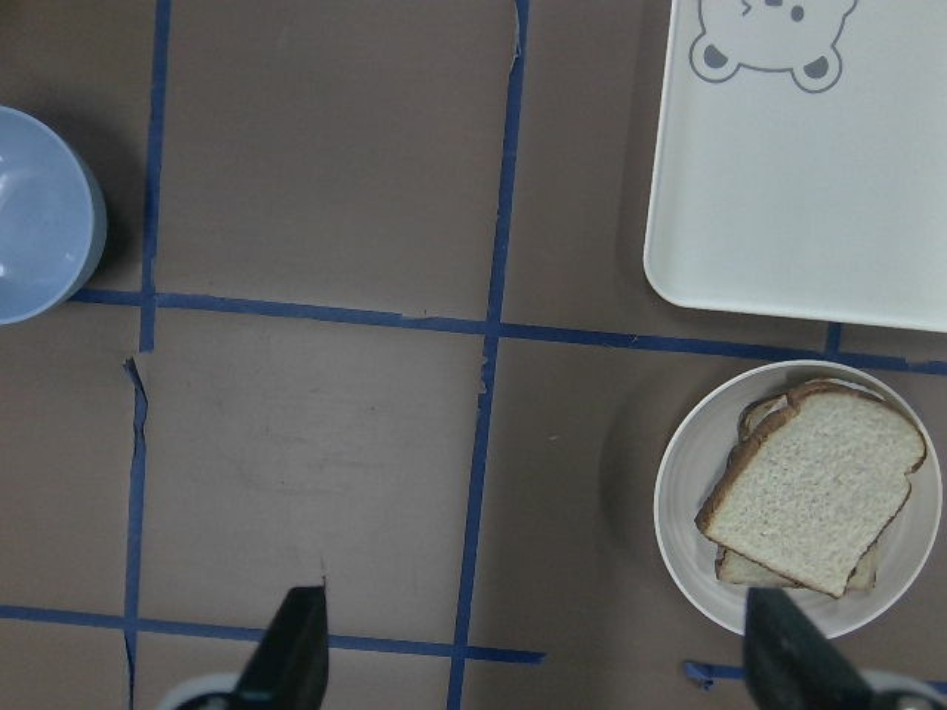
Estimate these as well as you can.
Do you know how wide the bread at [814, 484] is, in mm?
I'd estimate 109 millimetres.
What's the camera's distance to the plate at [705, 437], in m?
Approximately 0.482 metres.
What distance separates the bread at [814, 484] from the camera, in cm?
I'd estimate 45.3 centimetres.
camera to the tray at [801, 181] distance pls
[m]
Close to 0.471 metres.
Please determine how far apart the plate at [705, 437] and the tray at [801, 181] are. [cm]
Roughly 18.9 centimetres.
